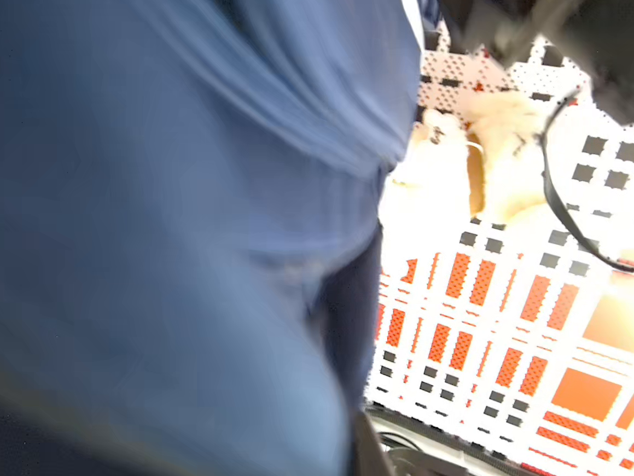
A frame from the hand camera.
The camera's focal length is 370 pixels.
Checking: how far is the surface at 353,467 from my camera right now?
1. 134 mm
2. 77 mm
2
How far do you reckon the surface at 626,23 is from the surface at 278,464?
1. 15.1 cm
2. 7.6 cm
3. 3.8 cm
1
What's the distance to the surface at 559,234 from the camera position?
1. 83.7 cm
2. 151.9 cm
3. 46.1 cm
3
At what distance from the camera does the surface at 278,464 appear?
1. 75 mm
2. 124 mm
1
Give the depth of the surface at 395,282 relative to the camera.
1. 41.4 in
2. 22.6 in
2
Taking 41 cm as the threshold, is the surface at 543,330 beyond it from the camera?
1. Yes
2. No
1
